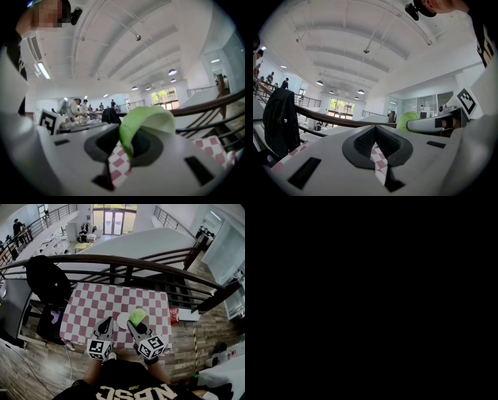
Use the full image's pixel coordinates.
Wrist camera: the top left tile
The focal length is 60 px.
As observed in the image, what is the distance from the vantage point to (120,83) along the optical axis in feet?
18.606

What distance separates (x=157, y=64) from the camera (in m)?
3.938

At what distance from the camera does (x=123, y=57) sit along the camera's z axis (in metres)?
3.176

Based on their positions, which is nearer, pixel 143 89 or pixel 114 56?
pixel 114 56

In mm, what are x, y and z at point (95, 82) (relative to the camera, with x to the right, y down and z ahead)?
(-2271, -1147, 4275)

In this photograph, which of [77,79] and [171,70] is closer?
[171,70]

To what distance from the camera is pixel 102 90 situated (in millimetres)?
4608

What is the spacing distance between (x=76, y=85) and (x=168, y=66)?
755.9 cm

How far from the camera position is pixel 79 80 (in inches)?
139.91

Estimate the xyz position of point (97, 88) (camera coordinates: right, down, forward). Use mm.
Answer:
(-2091, -627, 4370)

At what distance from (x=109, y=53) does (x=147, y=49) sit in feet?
6.953

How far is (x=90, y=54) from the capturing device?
7.351ft

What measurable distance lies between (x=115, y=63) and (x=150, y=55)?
2.368 meters

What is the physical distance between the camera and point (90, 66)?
308.8 cm

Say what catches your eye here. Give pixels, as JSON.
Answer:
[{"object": "green vegetable", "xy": [149, 116]}]

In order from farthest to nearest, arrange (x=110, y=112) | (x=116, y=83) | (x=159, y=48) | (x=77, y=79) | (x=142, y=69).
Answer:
(x=116, y=83)
(x=142, y=69)
(x=77, y=79)
(x=159, y=48)
(x=110, y=112)

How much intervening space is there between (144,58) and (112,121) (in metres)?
4.296

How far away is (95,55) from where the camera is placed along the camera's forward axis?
239.0 centimetres
